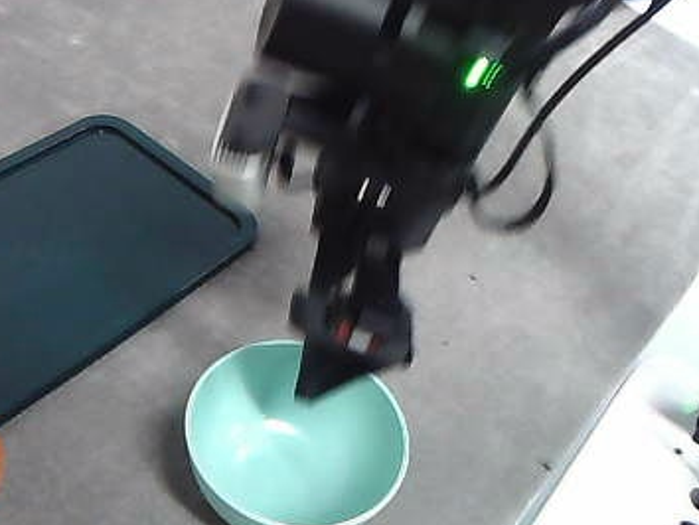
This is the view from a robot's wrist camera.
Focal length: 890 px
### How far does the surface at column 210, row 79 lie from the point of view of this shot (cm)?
75.7 centimeters

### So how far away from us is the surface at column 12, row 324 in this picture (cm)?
53.5 centimeters

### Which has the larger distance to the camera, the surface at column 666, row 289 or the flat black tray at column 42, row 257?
The surface at column 666, row 289

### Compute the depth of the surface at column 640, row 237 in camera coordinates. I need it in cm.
75.2 centimeters

